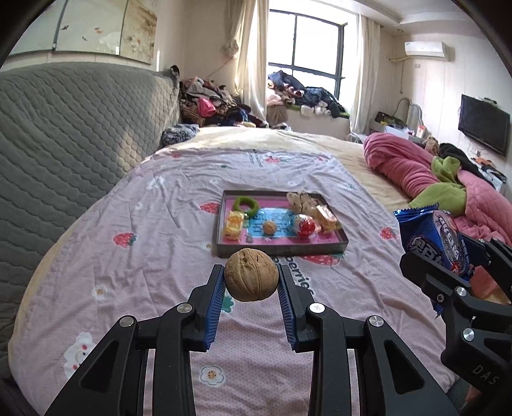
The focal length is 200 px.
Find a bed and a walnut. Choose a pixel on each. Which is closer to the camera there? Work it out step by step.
Bed: pixel (134, 256), depth ≈ 37.0 cm
Walnut: pixel (251, 279), depth ≈ 10.3 cm
Compare the depths: 10.3 < 37.0
Closer: walnut
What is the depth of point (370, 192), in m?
0.728
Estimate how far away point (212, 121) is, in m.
1.732
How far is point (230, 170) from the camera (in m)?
0.753
